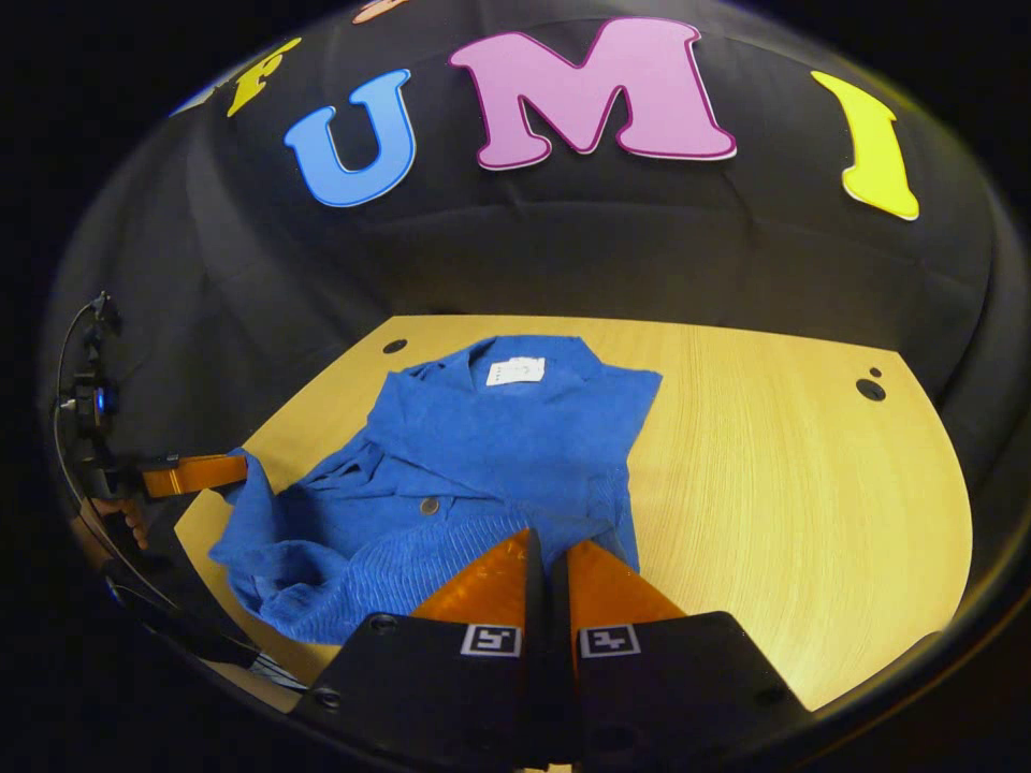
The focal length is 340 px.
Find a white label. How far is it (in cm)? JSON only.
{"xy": [514, 372], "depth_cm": 49.5}
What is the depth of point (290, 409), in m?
0.56
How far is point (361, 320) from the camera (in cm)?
81.3
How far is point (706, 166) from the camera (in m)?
0.31
